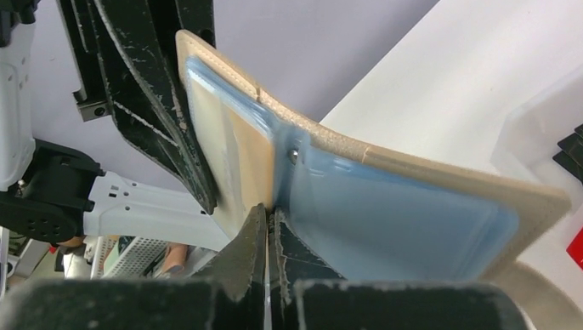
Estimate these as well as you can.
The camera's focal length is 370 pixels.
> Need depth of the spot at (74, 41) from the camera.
approx. 17.2 cm
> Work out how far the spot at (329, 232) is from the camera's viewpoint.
approx. 13.9 cm
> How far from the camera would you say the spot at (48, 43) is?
approx. 55.1 cm
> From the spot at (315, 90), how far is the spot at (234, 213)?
approx. 59.9 cm
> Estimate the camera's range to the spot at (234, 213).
approx. 17.2 cm
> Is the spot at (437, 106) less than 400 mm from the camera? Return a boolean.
false
